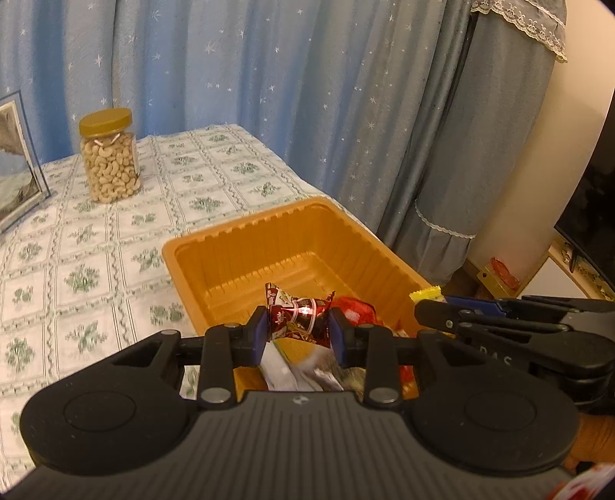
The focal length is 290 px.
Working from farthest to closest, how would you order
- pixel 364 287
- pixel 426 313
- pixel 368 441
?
pixel 364 287 → pixel 426 313 → pixel 368 441

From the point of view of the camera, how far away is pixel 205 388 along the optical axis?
0.062 metres

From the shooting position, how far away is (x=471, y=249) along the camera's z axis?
1.398 m

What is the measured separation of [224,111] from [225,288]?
0.570 m

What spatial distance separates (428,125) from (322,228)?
1012 millimetres

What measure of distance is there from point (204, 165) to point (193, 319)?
380 millimetres

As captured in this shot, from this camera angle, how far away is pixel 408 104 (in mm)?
1011

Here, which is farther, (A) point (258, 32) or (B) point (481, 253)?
(B) point (481, 253)

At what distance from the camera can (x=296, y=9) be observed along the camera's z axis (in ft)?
2.071

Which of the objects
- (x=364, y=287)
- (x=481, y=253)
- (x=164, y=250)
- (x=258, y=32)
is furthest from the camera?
(x=481, y=253)

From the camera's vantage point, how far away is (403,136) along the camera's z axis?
1103 mm

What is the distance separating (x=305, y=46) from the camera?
72.8 cm

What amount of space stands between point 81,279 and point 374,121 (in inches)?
44.85

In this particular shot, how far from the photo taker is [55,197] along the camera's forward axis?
37.8cm

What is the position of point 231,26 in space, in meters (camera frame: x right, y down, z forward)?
(-0.166, -0.530, 0.540)

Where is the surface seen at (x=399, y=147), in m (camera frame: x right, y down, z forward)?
(0.431, -0.413, 1.137)

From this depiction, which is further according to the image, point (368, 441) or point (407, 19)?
point (407, 19)

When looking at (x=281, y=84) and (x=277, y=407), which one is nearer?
(x=277, y=407)

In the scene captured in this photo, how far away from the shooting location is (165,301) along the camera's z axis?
28.3 cm

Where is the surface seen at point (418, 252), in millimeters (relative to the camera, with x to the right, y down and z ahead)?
(565, 42, 1284)

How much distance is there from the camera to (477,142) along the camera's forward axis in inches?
35.75

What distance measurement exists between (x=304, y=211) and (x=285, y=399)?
29.4cm

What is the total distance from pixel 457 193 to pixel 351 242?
0.975 m
